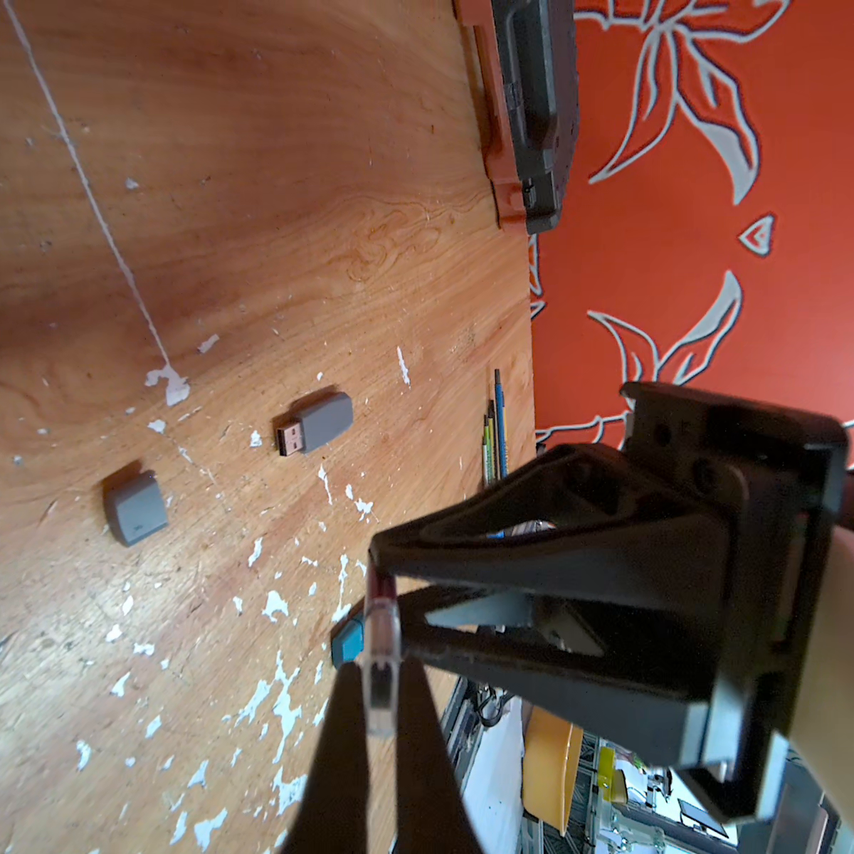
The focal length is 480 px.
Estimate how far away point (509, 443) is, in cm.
55.8
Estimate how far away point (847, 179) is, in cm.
50.2
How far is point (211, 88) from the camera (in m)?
0.17
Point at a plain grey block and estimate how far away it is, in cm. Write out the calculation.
Location: (136, 514)
Edges: (123, 484), (149, 534)
Apparent size = √((149 - 123)² + (534 - 484)²) = 56 px
Real size ≈ 1.7 cm
Depth = focal length · real size / apparent size = 480 · 1.7 / 56 = 14.6 cm
